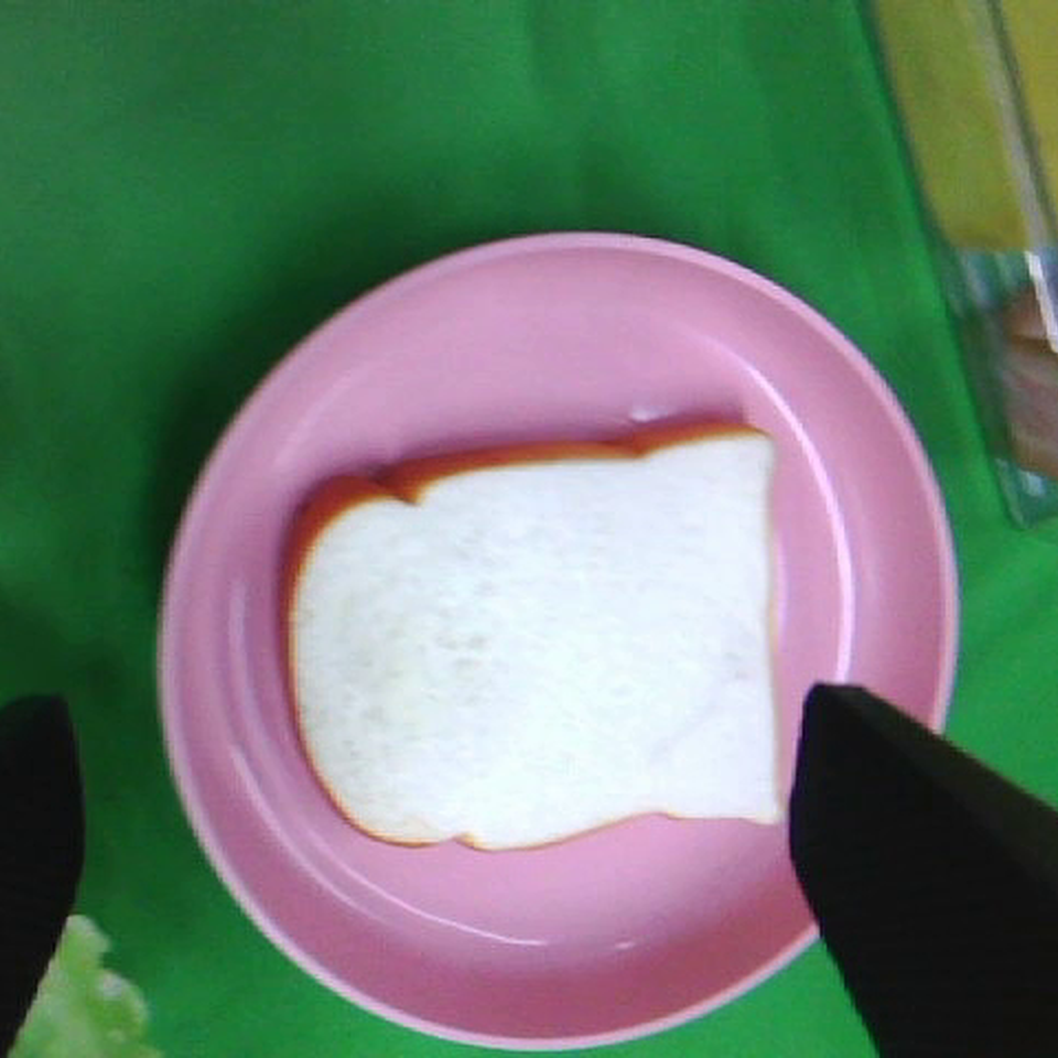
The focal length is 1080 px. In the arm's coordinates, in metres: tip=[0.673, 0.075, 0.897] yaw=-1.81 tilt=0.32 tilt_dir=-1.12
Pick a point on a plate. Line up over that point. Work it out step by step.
Plate: at (611, 935)
Going straight down, the gripper lands at: (271, 510)
Gap right in the picture ≈ 0.094 m
Gap up in the picture ≈ -0.122 m
Picture right, in the arm's axes = (cos(yaw), sin(yaw)) = (cos(-1.81), sin(-1.81)) = (-0.237, -0.972)
Picture up, in the arm's axes = (-sin(yaw), cos(yaw)) = (0.972, -0.237)
Move = gap right × picture right + gap up × picture up = 0.094 × (-0.237, -0.972) + (-0.122) × (0.972, -0.237) = (-0.141, -0.062) m
Target = tip + move = (0.673, 0.075) + (-0.141, -0.062) = (0.532, 0.013) m
Distance to move = √((-0.141)² + (-0.062)²) = 0.154 m
Lined up to begin with (within 0.02 m)? 0.154 ≥ 0.02, so no
